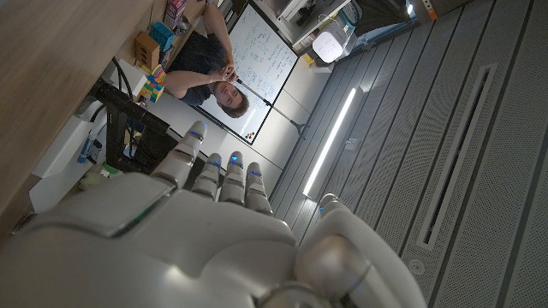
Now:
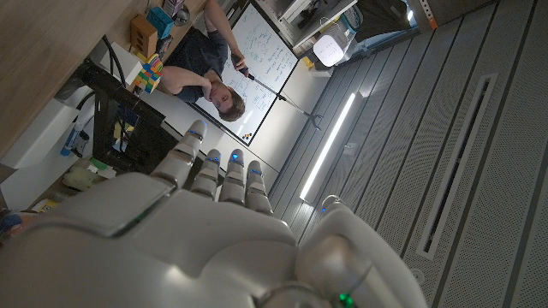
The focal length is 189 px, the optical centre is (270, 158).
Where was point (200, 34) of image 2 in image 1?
[200, 37]
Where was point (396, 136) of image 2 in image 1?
[396, 130]
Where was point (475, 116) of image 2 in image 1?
[475, 108]
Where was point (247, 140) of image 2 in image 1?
[249, 139]
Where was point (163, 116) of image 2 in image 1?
[168, 125]
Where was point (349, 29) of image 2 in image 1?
[348, 24]
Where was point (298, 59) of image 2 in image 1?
[298, 56]
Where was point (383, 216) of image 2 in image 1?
[384, 210]
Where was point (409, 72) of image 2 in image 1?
[409, 65]
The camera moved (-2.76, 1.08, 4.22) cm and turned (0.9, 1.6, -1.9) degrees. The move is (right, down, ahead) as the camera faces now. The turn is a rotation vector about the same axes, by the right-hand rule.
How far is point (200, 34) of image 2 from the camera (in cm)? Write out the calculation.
In image 1: (200, 37)
Lens distortion: small, but non-square pixels can throw off triangulation
Estimated depth ≈ 122.1 cm
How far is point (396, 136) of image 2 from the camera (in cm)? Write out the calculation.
In image 1: (396, 130)
Lens distortion: small
Without the rotation = (396, 130) rotated by (-0.9, -1.6, 1.9) degrees = (389, 138)
Disparity in x = 389 - 396 = -7 px, too small to triangulate
Estimated depth ≈ 158.2 cm
